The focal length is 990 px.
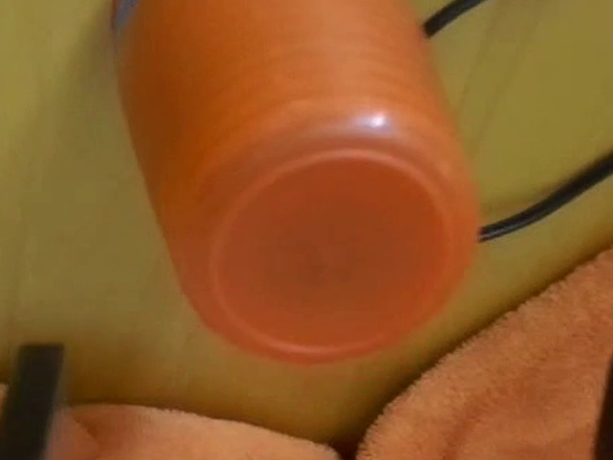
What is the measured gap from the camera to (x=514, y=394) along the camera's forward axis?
354mm

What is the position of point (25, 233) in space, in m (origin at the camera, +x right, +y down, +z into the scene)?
(-0.090, 0.001, 0.308)

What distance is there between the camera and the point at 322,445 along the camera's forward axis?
37.9 centimetres

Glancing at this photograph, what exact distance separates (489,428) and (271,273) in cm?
18.0

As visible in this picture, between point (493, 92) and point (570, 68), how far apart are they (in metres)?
0.023

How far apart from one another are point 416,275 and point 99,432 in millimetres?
172

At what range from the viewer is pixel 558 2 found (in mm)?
302

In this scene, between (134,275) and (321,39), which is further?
(134,275)

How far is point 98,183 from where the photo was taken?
304 mm

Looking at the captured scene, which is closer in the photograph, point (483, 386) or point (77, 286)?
point (77, 286)

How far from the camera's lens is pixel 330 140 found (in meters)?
0.186

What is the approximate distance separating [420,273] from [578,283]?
6.28 inches

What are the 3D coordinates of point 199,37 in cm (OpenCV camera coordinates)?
(-2.3, -4.1, 21.3)

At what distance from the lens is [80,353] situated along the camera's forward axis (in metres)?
0.338

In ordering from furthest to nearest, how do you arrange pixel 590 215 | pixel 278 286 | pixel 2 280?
pixel 590 215 > pixel 2 280 > pixel 278 286

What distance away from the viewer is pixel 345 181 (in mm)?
190

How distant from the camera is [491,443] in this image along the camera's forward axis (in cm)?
35.2

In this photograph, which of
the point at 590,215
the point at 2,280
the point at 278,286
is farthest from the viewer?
the point at 590,215

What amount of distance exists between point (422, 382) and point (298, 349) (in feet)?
0.522

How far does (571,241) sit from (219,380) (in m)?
0.129

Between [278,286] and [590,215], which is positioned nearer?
[278,286]

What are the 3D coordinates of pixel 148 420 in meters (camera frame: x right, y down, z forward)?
(-0.056, 0.067, 0.342)

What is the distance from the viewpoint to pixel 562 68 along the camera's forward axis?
314 mm
